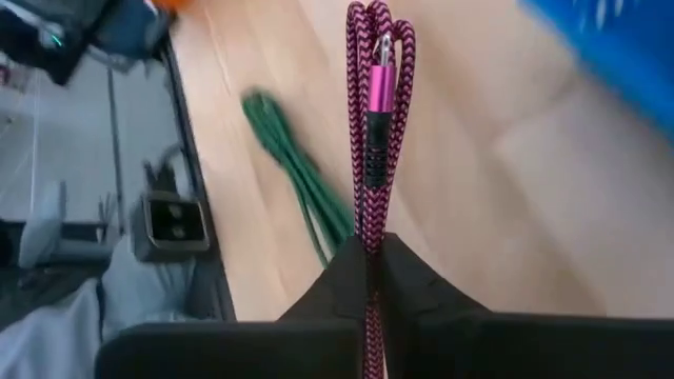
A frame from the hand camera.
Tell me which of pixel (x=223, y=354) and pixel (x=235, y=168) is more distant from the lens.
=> pixel (x=235, y=168)
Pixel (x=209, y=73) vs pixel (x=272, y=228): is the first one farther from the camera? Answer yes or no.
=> yes
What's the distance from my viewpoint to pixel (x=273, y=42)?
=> 26.4 cm
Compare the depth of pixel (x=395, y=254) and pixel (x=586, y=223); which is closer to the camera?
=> pixel (x=395, y=254)
